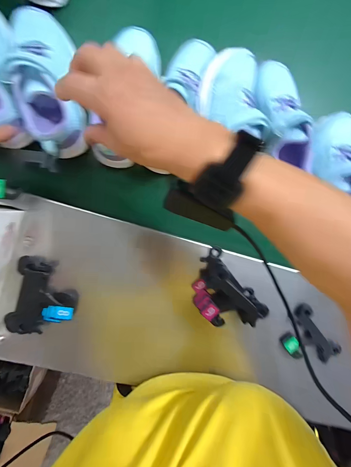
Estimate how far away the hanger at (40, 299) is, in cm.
33.4
